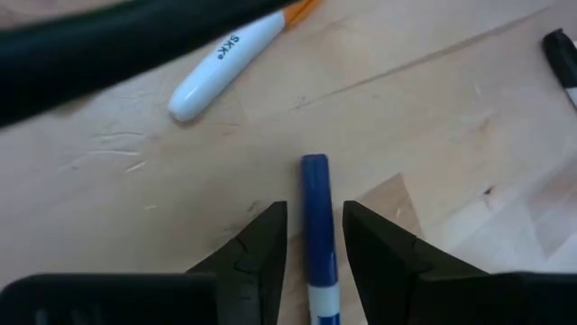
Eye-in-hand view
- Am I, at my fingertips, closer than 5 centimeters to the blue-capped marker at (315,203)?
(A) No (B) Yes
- (B) Yes
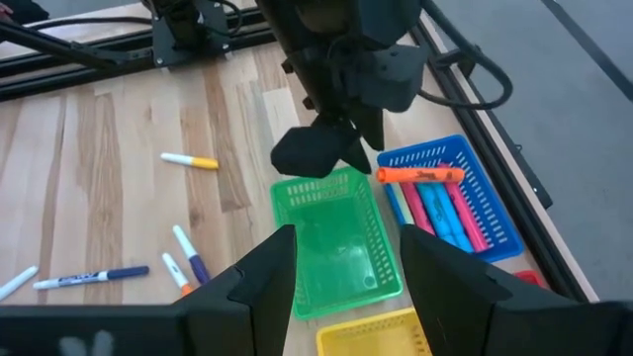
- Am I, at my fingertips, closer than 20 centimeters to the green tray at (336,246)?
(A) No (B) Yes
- (A) No
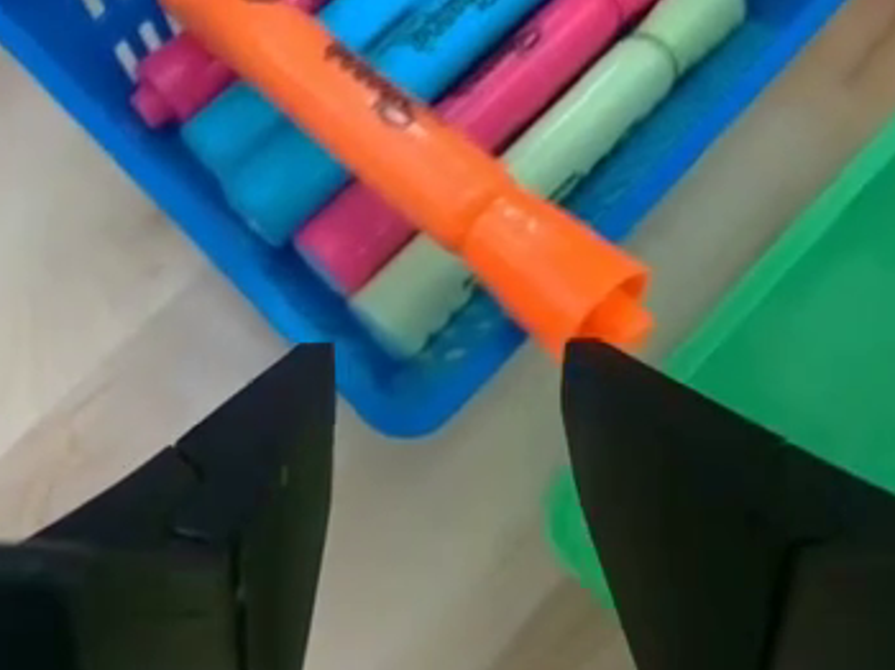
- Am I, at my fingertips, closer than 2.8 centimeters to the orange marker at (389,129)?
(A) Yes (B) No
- (B) No
